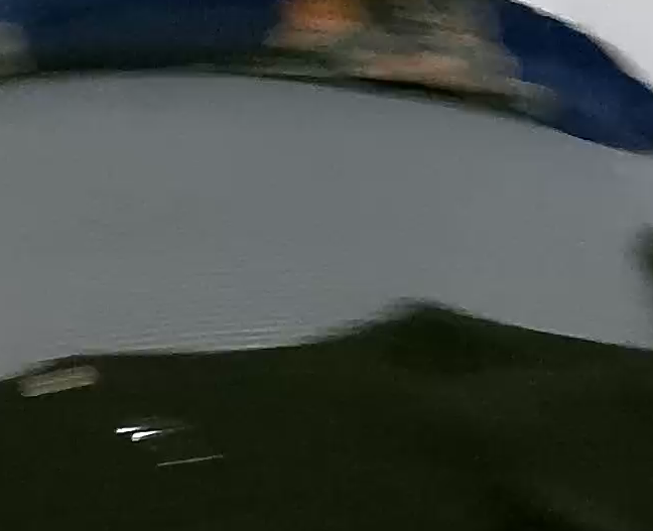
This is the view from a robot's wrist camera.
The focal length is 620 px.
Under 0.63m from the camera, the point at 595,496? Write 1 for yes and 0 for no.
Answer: 1
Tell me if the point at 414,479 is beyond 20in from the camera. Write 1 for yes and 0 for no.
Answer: 0
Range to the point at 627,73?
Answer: 707mm
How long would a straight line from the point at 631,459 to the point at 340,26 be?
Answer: 507mm
